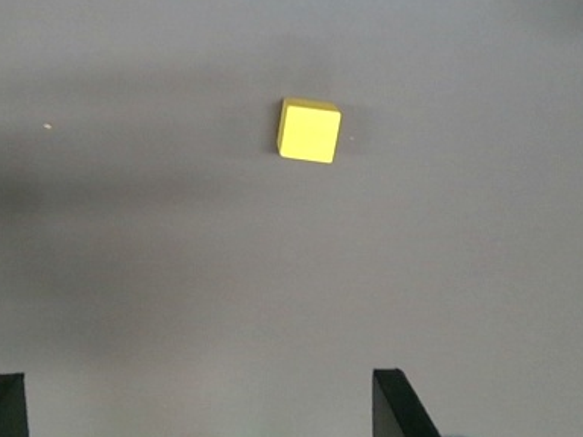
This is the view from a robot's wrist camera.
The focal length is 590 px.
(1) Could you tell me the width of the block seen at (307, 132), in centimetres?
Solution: 5.4 centimetres
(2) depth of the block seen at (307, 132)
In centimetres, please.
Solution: 54.2 centimetres
